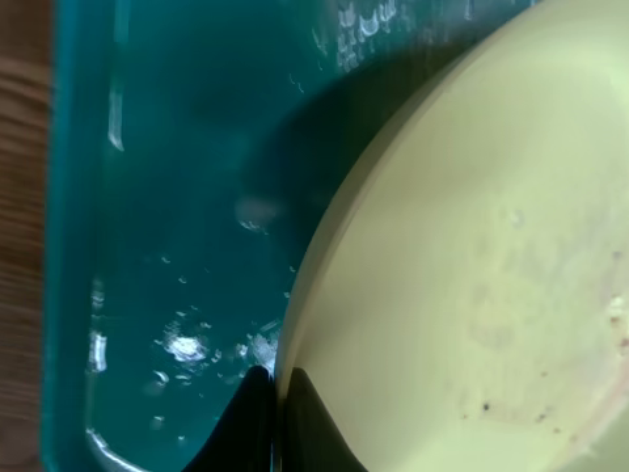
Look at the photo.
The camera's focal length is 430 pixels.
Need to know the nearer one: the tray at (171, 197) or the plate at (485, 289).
the plate
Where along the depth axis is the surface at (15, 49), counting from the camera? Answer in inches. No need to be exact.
6 inches
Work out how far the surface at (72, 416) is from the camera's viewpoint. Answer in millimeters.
179 millimeters
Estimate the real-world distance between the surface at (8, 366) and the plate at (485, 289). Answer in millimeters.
195 millimeters
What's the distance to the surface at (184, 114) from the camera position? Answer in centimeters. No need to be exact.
15 centimeters
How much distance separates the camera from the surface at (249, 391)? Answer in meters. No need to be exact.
0.08 meters
